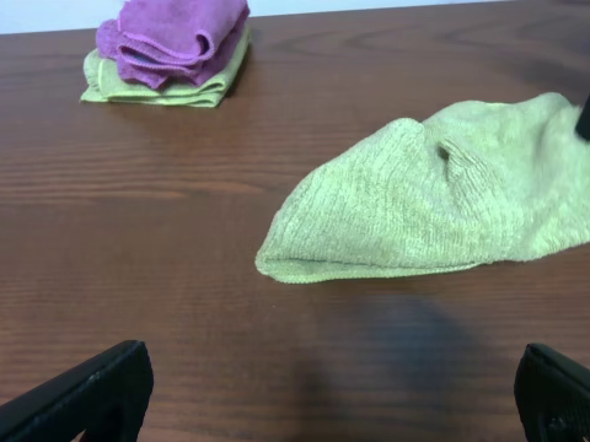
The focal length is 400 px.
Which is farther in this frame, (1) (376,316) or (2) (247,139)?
(2) (247,139)

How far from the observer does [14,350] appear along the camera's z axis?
24.9cm

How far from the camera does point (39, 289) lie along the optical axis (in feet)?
0.91

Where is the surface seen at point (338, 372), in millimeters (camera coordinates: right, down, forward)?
(24, 84, 218)

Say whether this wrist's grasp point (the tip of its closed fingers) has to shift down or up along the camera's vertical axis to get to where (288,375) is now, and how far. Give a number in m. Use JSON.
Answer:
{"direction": "down", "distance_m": 0.051}

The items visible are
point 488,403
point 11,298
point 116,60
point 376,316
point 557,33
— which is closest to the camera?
point 488,403

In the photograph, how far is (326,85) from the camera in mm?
419

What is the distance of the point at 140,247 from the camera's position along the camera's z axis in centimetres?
29.3

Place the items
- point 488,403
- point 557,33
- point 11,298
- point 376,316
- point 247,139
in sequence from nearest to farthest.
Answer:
point 488,403 → point 376,316 → point 11,298 → point 247,139 → point 557,33

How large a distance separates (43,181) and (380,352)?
31.2 cm

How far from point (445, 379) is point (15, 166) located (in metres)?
0.39

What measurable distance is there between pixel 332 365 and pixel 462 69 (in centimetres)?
35.4

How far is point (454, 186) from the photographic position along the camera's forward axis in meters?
0.25

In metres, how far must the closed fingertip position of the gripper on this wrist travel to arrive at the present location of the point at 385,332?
0.15

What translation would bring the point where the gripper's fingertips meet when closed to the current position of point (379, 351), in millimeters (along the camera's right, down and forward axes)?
(41, 40, 128)

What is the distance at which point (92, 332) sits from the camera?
25.2 centimetres

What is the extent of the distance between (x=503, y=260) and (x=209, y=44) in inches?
12.12

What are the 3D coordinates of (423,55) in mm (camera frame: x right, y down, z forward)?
(147, -189, 444)

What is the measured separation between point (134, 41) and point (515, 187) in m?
0.34

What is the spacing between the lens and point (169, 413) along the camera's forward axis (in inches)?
8.42

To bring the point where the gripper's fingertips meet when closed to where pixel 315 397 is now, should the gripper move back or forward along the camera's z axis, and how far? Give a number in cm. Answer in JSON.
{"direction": "forward", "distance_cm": 11.6}

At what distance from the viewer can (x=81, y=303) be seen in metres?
0.27

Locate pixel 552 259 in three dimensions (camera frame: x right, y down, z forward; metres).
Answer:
(0.171, 0.026, 0.250)

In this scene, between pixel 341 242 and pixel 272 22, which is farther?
pixel 272 22

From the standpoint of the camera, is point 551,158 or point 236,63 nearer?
point 551,158

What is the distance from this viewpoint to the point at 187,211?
31.3cm

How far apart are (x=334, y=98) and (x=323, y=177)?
0.18 m
